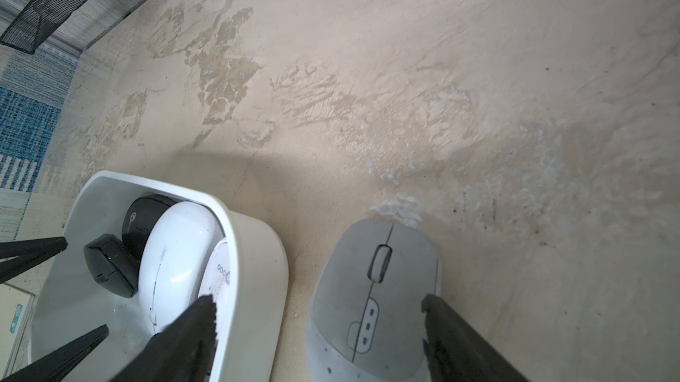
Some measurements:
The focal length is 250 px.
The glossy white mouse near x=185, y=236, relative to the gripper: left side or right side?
Hmm, left.

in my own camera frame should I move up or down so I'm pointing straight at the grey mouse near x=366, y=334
Down, in the camera frame.

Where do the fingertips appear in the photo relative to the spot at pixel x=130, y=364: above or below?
In the photo, the fingertips are above the spot at pixel x=130, y=364.

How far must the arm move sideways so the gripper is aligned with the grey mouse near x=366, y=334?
Approximately 2.2 cm right.

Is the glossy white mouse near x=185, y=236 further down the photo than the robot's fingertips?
No.

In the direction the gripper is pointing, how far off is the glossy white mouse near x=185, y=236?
9.7 cm ahead.

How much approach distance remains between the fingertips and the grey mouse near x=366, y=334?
1.1 cm along the approach axis.

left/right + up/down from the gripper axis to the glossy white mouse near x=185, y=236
Shift 11.0 cm left and 4.8 cm down.

